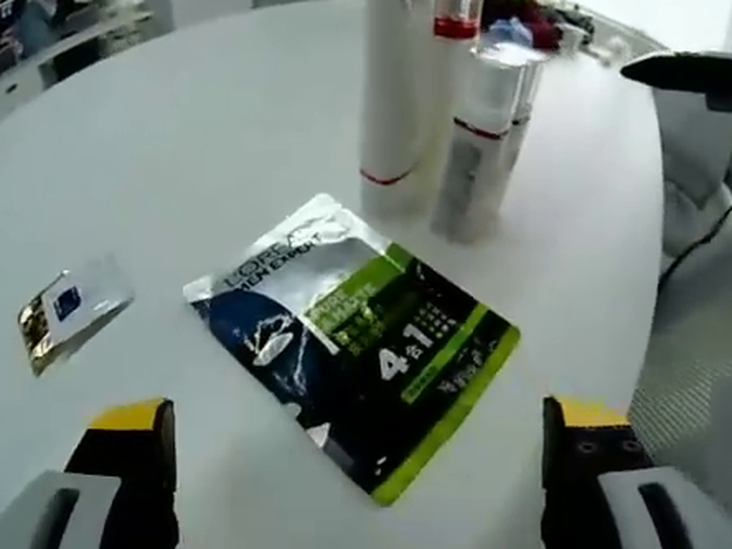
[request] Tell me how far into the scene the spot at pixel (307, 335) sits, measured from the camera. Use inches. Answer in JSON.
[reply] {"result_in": 6.9}
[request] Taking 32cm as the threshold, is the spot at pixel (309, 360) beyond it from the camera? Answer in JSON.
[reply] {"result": false}
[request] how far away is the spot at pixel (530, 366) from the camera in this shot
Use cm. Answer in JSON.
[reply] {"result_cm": 17.3}
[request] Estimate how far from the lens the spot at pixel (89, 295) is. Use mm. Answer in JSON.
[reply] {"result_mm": 177}
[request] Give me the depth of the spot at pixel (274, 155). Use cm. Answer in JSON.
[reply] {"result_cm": 28.1}
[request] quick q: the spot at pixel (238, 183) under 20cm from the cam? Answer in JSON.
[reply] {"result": false}
